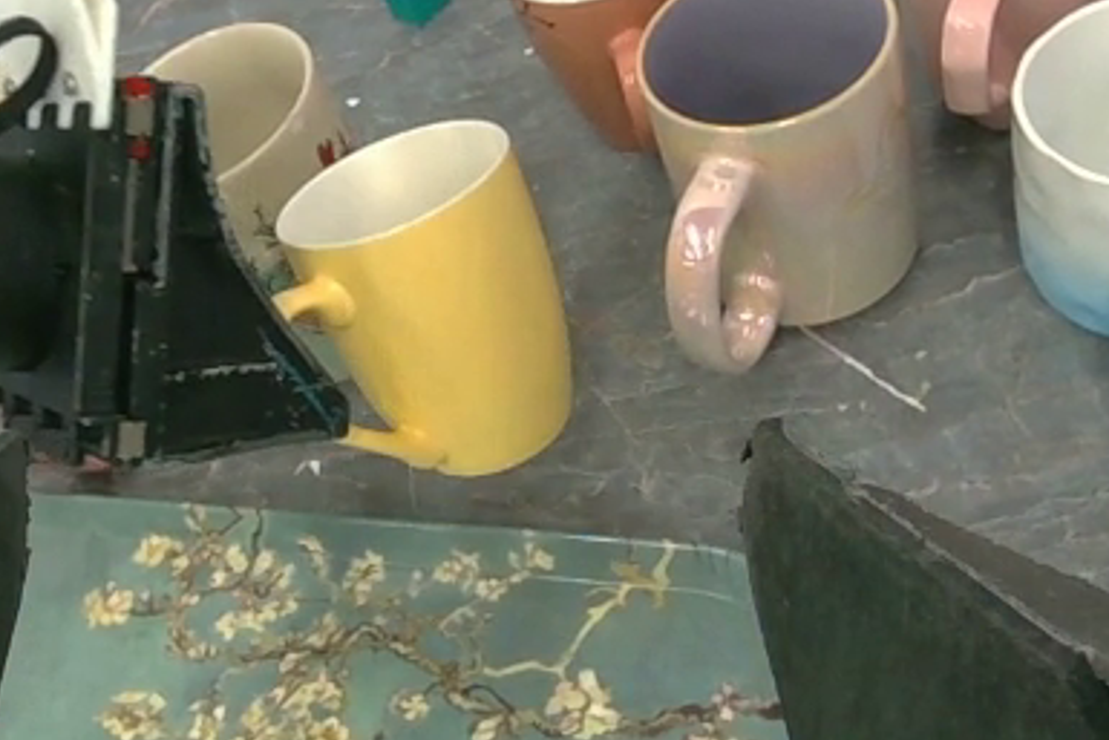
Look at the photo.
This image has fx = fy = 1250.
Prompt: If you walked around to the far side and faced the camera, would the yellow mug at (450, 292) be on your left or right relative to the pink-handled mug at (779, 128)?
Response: Right.

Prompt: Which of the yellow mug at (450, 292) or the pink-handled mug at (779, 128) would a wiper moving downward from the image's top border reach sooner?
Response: The pink-handled mug.

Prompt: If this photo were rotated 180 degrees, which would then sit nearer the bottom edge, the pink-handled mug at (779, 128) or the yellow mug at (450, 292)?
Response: The pink-handled mug.

